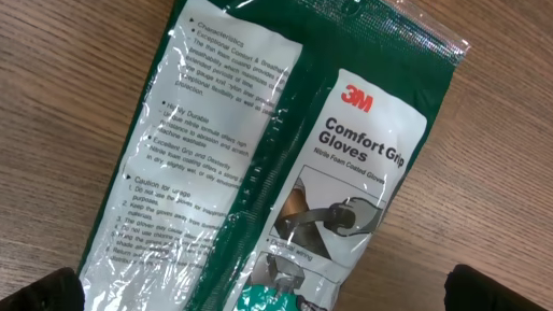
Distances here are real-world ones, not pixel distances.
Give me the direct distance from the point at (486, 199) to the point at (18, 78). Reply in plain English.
A string stretched from the point at (486, 199) to the point at (18, 78) would measure 10.0 inches.
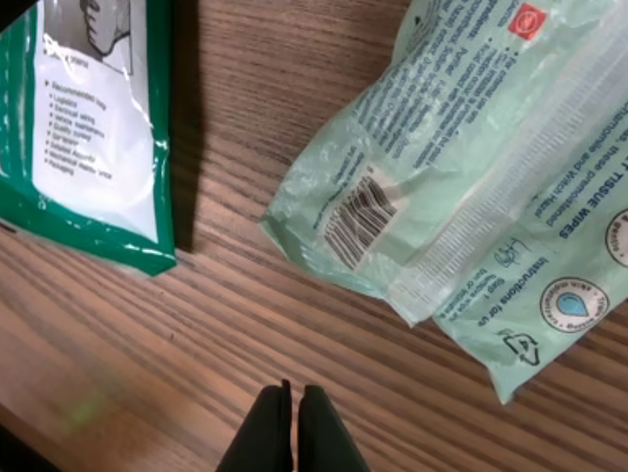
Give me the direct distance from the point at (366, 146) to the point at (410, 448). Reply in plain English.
A string stretched from the point at (366, 146) to the point at (410, 448) would measure 4.2 inches.
